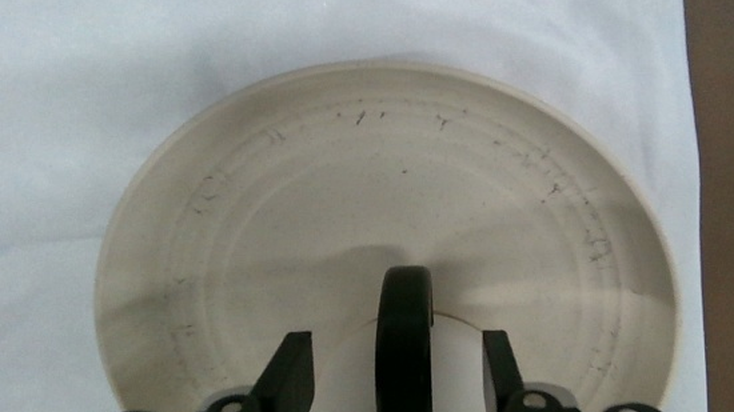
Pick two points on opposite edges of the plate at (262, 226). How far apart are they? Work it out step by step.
True size ≈ 22.4 cm
Opposite edges: (102, 246), (657, 234)
Size in the image = √((657 - 102)² + (246 - 234)²) = 555 px
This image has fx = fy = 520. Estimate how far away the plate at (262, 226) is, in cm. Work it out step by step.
Distance from the camera = focal length · true size / size in the image = 520 · 22.4 / 555 = 21.0 cm
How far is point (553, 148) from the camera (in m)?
0.20
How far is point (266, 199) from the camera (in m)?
0.21
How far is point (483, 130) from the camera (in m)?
0.20
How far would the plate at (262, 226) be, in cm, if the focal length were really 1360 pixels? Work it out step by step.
Distance from the camera = focal length · true size / size in the image = 1360 · 22.4 / 555 = 54.9 cm
